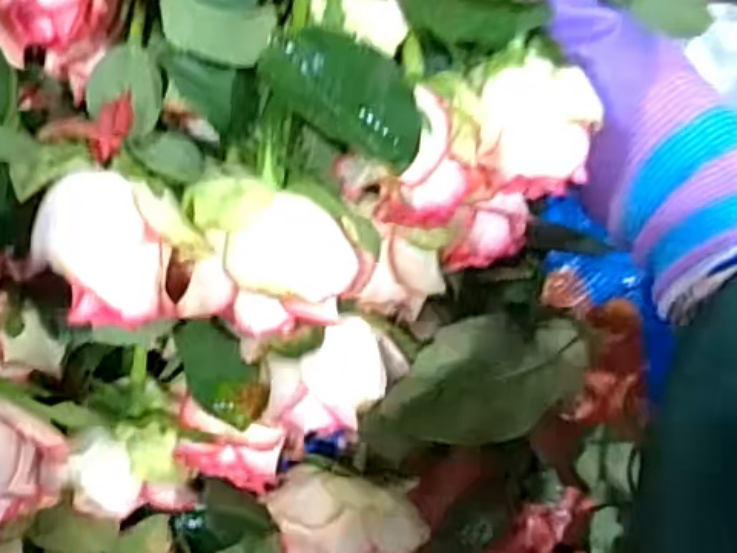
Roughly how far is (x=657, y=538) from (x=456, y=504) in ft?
0.487

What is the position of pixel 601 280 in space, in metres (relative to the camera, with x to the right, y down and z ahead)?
(0.109, 0.002, 0.425)

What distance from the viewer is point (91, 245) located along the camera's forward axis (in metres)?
0.267

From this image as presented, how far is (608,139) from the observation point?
12.95 inches

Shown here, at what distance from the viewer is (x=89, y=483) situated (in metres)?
0.318

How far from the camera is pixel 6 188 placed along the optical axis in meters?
0.289

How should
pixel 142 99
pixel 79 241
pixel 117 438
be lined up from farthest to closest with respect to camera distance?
pixel 117 438
pixel 142 99
pixel 79 241

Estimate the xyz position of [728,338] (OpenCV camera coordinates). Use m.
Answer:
(0.110, 0.019, 0.281)

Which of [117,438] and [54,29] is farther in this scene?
[117,438]

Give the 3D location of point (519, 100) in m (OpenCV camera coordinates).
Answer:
(0.051, -0.060, 0.302)

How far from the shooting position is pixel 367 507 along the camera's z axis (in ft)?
1.150

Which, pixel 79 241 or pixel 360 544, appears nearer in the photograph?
pixel 79 241

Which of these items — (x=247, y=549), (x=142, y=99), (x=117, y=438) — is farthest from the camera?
(x=247, y=549)

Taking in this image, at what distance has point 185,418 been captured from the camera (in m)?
0.337

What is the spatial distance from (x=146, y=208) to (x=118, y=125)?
0.033 metres

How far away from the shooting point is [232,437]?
32.8 centimetres

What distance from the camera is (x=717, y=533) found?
253 millimetres

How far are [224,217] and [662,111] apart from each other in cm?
16.4

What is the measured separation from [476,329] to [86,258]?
155 mm

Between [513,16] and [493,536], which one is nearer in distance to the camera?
[513,16]

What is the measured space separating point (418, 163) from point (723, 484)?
133 millimetres

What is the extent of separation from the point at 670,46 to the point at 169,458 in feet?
0.809

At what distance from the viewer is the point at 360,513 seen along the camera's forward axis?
34.9 centimetres
